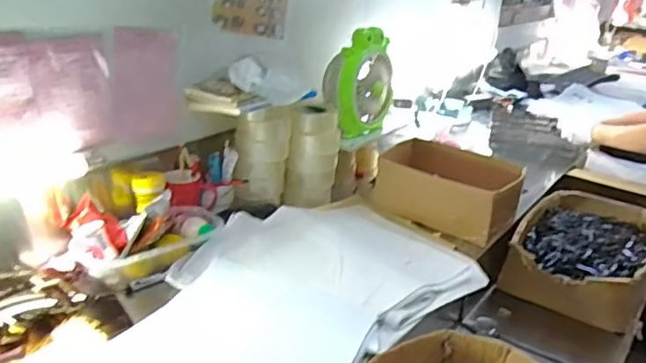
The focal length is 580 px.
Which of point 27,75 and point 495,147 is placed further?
point 495,147

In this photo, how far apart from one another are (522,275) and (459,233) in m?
0.157

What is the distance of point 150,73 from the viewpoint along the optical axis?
3.830 ft

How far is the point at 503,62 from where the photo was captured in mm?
2512

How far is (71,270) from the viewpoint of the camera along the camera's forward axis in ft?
3.307

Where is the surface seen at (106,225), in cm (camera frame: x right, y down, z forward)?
(-37.7, 7.7, 101.1)

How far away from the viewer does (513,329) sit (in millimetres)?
1225

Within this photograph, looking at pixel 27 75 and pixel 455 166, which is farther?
pixel 455 166

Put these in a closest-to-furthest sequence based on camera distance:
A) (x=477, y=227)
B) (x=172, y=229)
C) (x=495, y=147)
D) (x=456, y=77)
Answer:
1. (x=172, y=229)
2. (x=477, y=227)
3. (x=495, y=147)
4. (x=456, y=77)

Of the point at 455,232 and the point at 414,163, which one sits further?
the point at 414,163

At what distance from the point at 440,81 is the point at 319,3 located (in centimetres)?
85.3

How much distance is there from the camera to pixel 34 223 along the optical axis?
1.089 m

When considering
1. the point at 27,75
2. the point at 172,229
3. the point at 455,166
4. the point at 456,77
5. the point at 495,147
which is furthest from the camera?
the point at 456,77

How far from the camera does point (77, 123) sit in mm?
1050

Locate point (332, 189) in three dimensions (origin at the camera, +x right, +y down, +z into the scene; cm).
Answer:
(2.2, 2.0, 140.9)

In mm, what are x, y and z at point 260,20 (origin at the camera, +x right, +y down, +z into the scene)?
(-148, -383, 1389)

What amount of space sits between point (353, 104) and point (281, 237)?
0.449 meters

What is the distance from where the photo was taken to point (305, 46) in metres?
1.551

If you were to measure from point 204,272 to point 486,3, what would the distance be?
71.62 inches

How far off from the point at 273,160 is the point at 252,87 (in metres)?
0.183

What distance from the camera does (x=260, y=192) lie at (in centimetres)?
128.7

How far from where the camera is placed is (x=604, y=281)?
1.166 meters

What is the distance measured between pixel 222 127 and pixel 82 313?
20.65 inches
